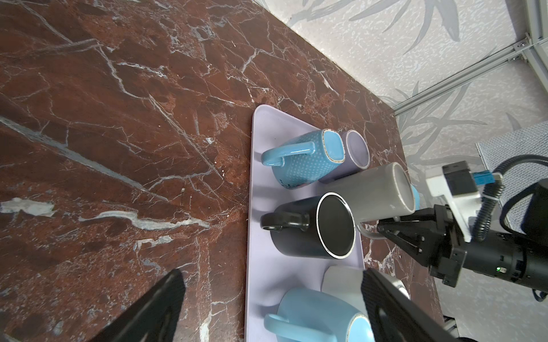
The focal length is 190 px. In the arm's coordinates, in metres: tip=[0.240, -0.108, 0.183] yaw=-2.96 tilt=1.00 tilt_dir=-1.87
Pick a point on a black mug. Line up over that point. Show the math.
Black mug: at (311, 225)
Where the gripper would land: (183, 264)
Gap right in the picture ≈ 0.118 m
Gap up in the picture ≈ 0.040 m
Picture right, in the arm's axes = (cos(yaw), sin(yaw)) = (cos(-2.96), sin(-2.96)) = (-0.984, -0.181)
Picture up, in the arm's axes = (-sin(yaw), cos(yaw)) = (0.181, -0.984)
Move = gap right × picture right + gap up × picture up = 0.118 × (-0.984, -0.181) + 0.040 × (0.181, -0.984) = (-0.109, -0.061) m
Goal = tip + move = (0.240, -0.108) + (-0.109, -0.061) = (0.131, -0.169) m
Distance to move = √((-0.109)² + (-0.061)²) = 0.125 m
Already lined up (within 0.02 m)? 0.125 ≥ 0.02, so no
